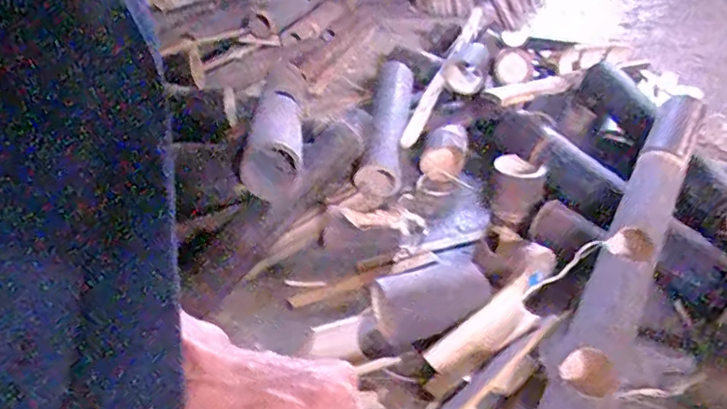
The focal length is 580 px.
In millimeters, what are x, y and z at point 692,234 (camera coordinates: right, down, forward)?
(455, 42, 805)

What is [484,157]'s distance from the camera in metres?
0.983

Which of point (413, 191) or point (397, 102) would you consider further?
point (397, 102)

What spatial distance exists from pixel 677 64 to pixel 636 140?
3.243 feet

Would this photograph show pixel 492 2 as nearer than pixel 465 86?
No

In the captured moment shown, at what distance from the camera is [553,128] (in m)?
0.975

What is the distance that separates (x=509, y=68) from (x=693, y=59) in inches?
29.97

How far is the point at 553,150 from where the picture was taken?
3.146 ft

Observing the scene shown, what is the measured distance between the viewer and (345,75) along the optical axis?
4.878 ft

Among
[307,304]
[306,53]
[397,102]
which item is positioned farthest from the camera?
[306,53]

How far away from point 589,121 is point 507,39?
0.262 meters

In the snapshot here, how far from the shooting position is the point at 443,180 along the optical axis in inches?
40.12

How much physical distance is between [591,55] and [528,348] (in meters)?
0.882

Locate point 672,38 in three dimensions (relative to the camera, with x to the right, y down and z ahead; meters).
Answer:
(1.059, -0.569, 1.999)

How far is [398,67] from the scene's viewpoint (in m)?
1.202

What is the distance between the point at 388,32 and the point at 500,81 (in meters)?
0.613

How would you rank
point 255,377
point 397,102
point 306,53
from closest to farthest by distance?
1. point 255,377
2. point 397,102
3. point 306,53

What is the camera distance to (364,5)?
1.850 metres

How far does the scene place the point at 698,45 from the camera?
5.335 feet

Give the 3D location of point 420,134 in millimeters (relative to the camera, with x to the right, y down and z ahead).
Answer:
(109, -132, 1110)

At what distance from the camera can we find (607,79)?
1091 millimetres

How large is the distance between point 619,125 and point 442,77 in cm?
38.5

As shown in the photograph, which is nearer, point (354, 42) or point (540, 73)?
point (540, 73)
